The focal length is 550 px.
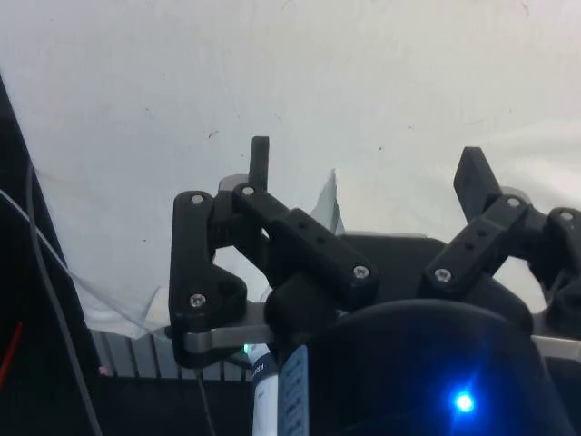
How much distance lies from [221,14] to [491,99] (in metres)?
0.305

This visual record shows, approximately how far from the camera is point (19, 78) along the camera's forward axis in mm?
606

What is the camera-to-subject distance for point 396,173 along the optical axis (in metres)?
0.695

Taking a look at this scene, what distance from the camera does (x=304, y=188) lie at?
2.351 ft

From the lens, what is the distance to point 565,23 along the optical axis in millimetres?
549

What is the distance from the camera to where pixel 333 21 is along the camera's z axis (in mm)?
553

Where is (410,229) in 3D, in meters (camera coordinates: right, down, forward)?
(0.165, 0.002, 0.767)

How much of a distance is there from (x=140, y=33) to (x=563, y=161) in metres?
0.508

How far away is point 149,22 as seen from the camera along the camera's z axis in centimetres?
55.6

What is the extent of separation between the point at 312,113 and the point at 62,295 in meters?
0.537

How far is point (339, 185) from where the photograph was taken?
0.709 m

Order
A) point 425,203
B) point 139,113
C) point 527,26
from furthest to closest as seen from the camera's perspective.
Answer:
point 425,203, point 139,113, point 527,26

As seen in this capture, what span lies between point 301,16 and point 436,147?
229 mm

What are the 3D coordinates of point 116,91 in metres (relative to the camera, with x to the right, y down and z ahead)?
(-0.194, -0.151, 0.616)

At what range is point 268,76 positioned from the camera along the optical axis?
0.600 metres

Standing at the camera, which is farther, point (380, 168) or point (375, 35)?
point (380, 168)

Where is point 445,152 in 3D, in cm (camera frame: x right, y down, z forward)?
(18.5, -9.1, 66.9)

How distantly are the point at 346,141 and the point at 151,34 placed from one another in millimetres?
247

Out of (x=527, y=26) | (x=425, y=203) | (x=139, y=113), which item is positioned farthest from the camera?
(x=425, y=203)

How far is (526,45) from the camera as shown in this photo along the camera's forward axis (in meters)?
0.568

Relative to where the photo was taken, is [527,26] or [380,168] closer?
[527,26]

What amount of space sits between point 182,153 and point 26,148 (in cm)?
18.8

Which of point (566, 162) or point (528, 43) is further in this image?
point (566, 162)
